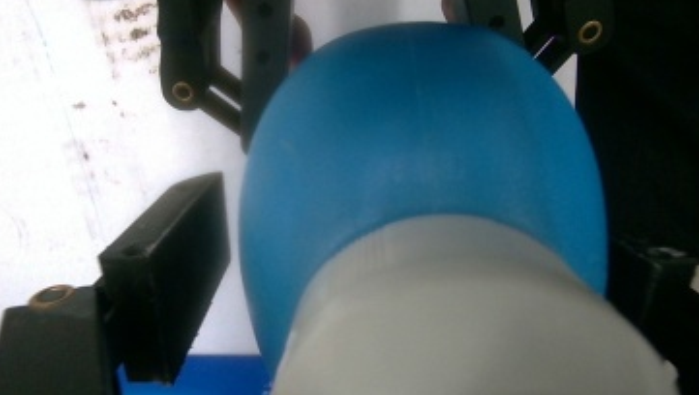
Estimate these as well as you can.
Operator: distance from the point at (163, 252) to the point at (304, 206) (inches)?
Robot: Around 1.2 in.
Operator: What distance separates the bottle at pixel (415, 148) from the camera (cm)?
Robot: Looks like 6.1 cm.
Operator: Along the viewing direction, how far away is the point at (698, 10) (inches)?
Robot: I'd say 11.0 in.
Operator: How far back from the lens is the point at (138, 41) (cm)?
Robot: The depth is 23.4 cm.
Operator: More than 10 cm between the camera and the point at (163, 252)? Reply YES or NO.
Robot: NO
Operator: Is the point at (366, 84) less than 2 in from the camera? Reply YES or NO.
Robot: NO
